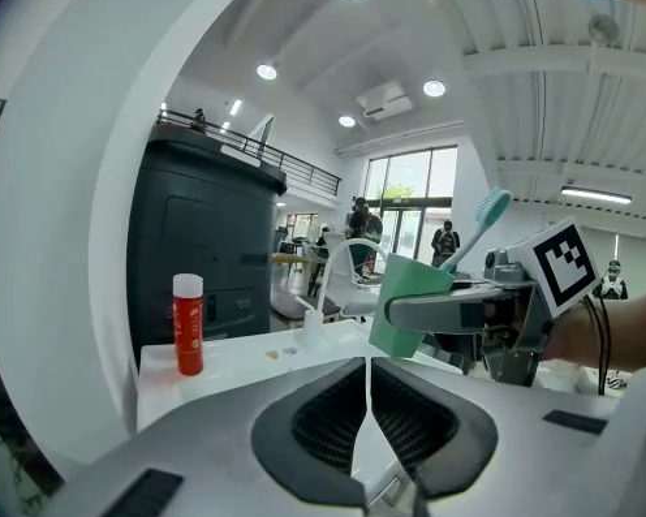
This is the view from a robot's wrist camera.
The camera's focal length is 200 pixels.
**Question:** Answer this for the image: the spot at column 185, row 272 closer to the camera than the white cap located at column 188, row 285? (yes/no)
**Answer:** No

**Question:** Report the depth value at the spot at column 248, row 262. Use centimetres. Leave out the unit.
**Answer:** 67.8

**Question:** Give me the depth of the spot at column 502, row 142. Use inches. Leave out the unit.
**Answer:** 65.9

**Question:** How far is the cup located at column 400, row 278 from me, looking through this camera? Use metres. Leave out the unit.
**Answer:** 0.165

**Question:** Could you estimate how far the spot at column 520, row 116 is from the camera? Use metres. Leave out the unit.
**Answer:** 1.166

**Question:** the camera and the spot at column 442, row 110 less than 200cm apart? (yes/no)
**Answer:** No

